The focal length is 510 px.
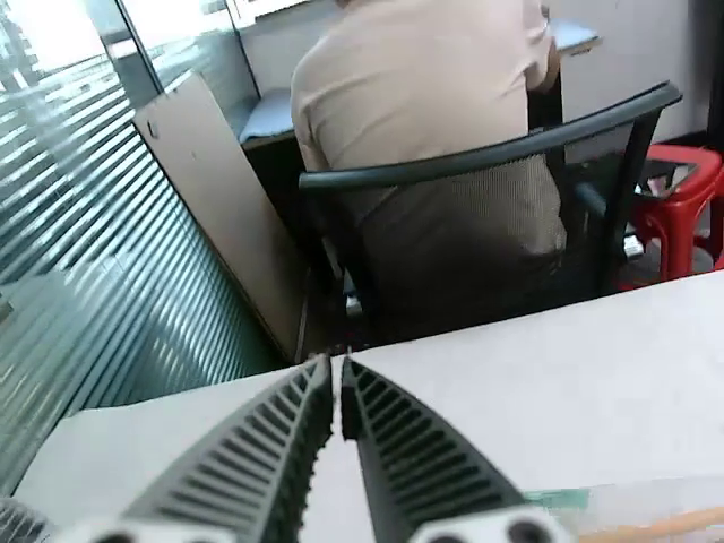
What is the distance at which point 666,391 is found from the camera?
0.454 metres

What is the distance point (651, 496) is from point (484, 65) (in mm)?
561

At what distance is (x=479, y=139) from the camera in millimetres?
728

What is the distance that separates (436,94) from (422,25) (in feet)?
0.308

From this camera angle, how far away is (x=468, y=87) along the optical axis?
2.336ft

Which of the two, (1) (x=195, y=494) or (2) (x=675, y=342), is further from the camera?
(2) (x=675, y=342)

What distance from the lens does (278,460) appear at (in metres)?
0.093

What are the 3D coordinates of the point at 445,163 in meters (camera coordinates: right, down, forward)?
(0.123, -0.130, 0.666)

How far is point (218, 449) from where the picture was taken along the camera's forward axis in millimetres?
94

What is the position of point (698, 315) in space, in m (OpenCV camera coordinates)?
(0.345, 0.050, 0.511)

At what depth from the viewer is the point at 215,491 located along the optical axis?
0.086m

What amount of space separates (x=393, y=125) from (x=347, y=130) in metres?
0.069

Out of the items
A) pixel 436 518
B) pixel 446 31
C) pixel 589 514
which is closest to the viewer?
pixel 436 518

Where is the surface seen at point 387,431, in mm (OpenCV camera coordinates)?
(7, 33, 101)

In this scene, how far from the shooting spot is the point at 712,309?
513 mm

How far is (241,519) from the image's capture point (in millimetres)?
81

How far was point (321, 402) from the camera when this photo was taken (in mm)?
117

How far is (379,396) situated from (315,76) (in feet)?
2.370

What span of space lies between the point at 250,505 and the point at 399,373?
1.515 ft

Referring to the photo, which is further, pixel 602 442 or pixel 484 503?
pixel 602 442

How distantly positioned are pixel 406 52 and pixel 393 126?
0.098 meters

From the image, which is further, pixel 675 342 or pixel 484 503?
pixel 675 342

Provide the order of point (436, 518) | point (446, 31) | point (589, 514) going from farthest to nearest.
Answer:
point (446, 31) > point (589, 514) > point (436, 518)
